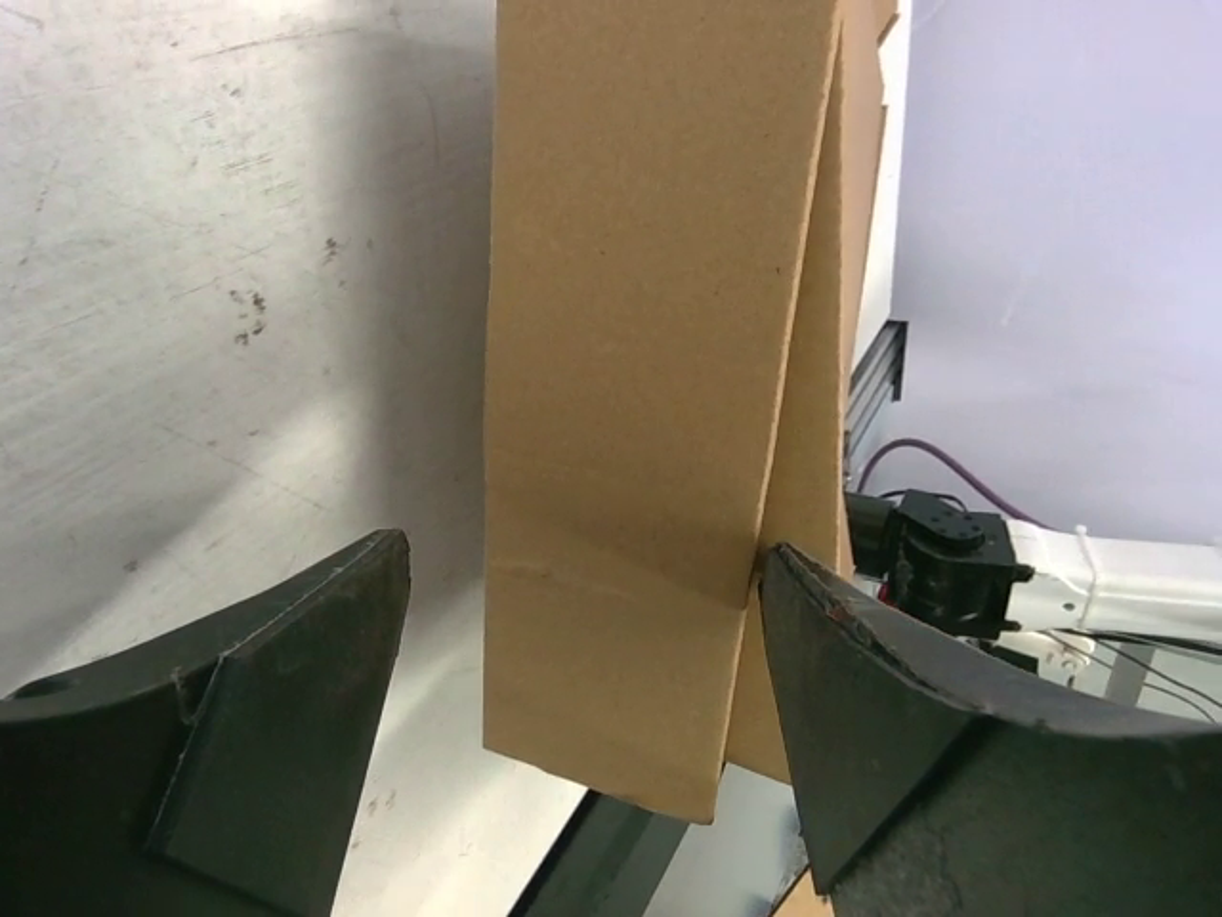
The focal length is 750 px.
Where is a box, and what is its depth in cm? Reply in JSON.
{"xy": [684, 157], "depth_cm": 12.5}
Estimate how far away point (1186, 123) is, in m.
0.59
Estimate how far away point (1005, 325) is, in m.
0.73
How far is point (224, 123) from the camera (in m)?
0.15
